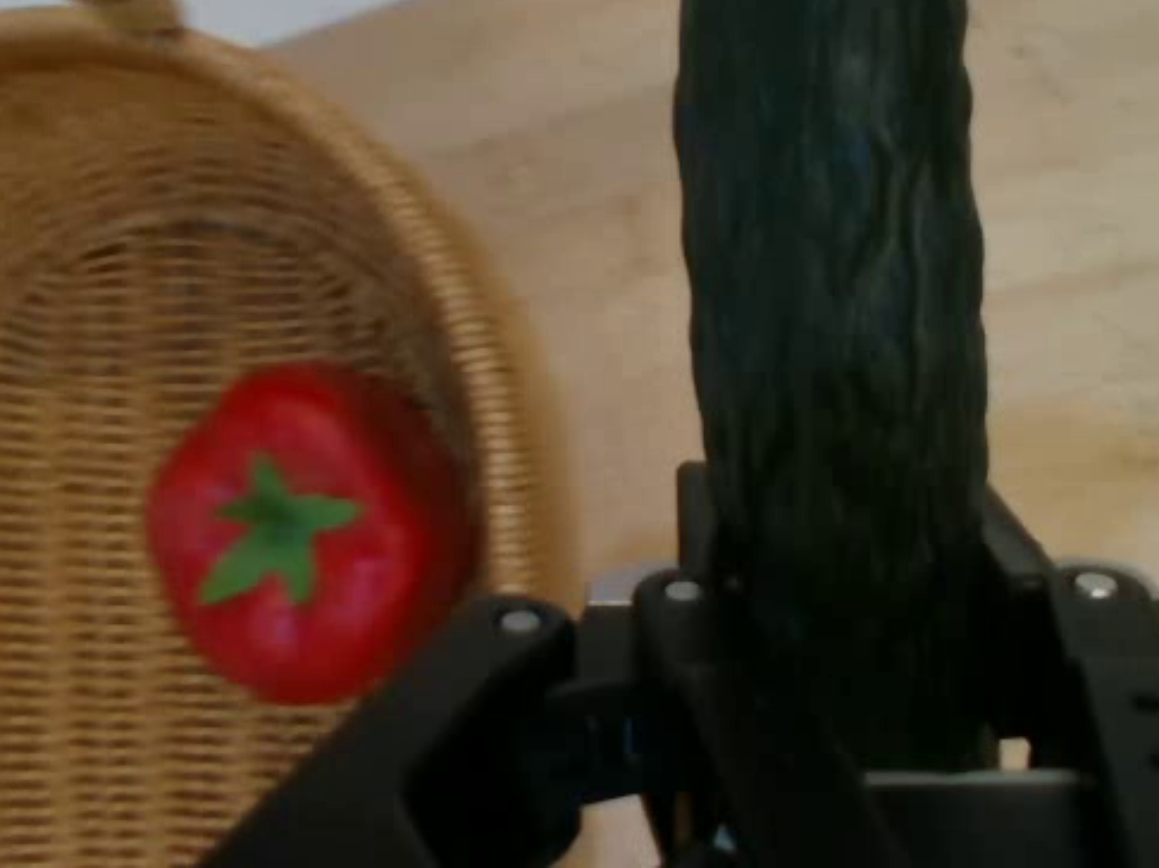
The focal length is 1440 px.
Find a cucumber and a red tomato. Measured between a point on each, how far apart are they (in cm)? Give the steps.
Cucumber: at (831, 203), depth ~ 13.6 cm
Red tomato: at (304, 530), depth ~ 33.8 cm
Offset in the image plane ~ 10.7 cm
Depth offset = 33.8 - 13.6 = 20.2 cm
Straight-line distance = sqrt(offset in the image plane**2 + depth offset**2) = sqrt(10.7**2 + 20.2**2) = 22.9 cm
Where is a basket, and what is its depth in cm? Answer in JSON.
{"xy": [17, 439], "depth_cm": 42.2}
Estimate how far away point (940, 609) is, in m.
0.14
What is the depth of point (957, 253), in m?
0.14
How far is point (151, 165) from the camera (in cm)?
40.1
